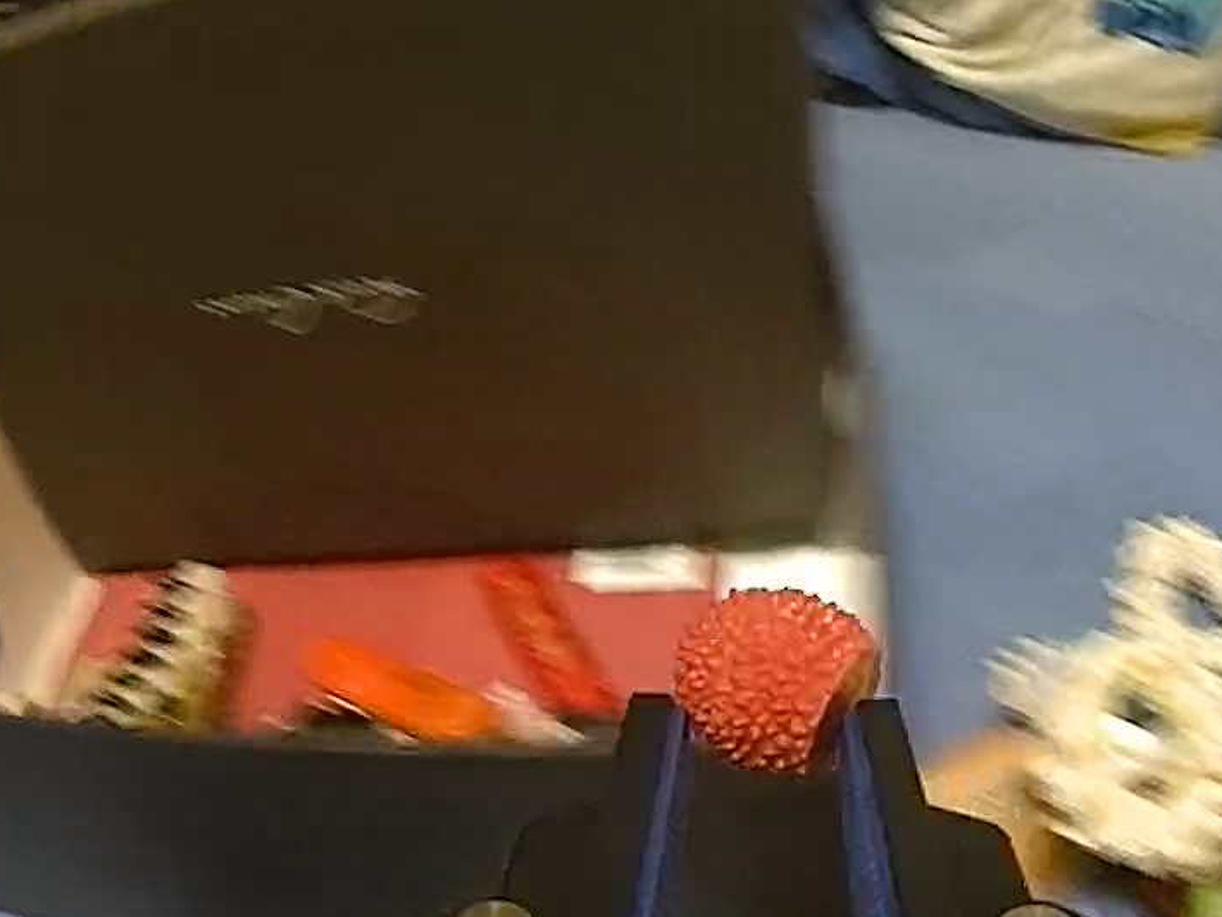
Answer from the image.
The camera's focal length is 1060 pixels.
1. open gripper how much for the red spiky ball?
roughly 1.9 centimeters
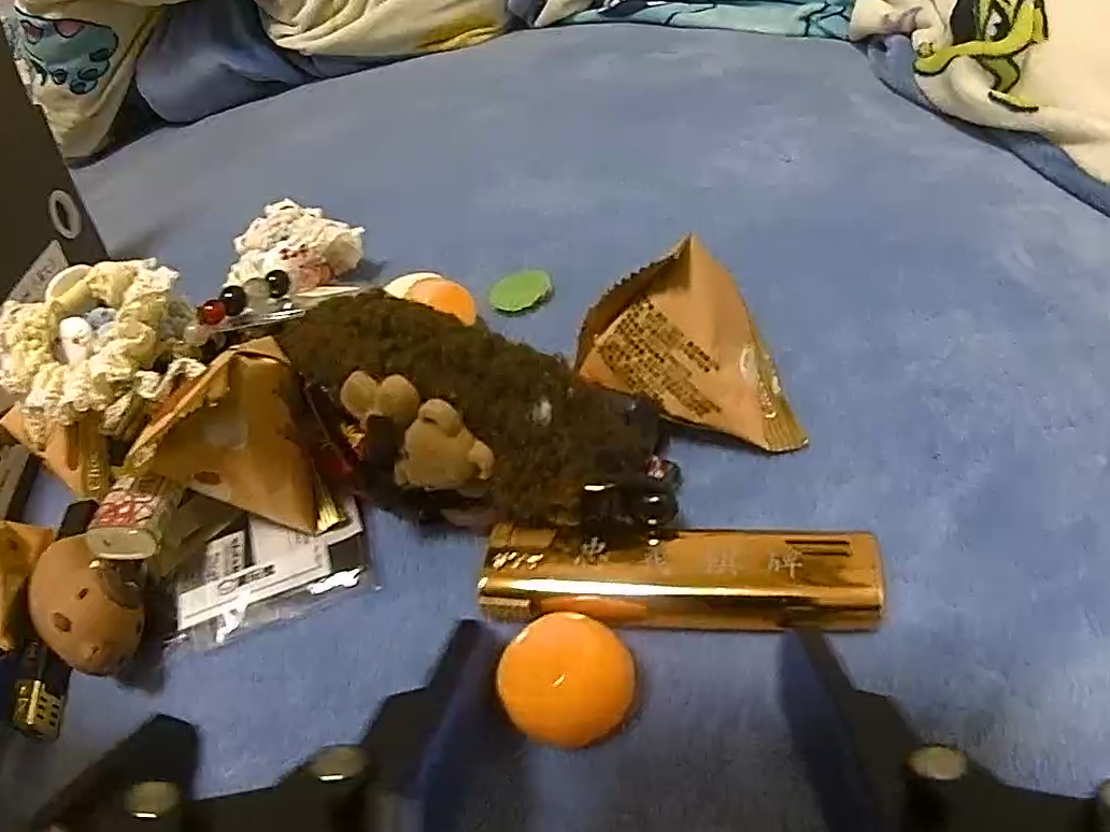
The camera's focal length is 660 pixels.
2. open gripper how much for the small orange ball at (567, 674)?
roughly 2.4 centimeters
